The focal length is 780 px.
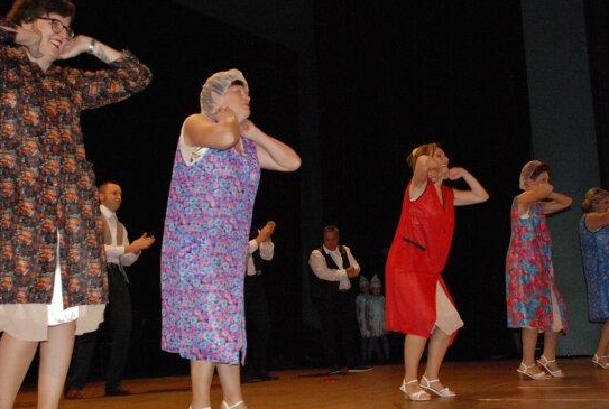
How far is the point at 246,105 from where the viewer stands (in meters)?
3.12

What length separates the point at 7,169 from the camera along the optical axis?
2.41 meters

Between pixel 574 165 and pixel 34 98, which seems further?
pixel 574 165

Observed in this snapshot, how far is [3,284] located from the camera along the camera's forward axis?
2.35m

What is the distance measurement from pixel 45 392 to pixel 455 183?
7292mm

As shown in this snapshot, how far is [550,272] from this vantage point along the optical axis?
539cm

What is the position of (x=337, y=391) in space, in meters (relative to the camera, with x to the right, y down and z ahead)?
(0.21, 1.23, 5.08)

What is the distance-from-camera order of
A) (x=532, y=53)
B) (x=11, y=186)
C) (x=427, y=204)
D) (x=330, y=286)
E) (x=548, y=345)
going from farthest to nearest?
1. (x=532, y=53)
2. (x=330, y=286)
3. (x=548, y=345)
4. (x=427, y=204)
5. (x=11, y=186)

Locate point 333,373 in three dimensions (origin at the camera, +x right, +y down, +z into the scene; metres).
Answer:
(0.30, 1.73, 7.91)

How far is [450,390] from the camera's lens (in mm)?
4431

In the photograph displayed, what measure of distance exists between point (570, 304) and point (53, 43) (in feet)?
26.1

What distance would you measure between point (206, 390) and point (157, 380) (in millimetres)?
5407

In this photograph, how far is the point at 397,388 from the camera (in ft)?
16.8

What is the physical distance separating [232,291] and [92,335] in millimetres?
3146

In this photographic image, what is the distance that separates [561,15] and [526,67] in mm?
763

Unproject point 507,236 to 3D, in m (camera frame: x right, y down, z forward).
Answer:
(2.70, 0.43, 10.25)

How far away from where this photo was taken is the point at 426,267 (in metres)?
4.08

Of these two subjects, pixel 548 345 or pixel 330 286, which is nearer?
pixel 548 345

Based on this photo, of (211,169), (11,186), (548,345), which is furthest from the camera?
(548,345)

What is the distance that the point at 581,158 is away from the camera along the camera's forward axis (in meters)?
9.37

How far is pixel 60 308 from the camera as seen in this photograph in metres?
2.47

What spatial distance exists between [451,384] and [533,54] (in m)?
5.94

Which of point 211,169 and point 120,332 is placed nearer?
point 211,169
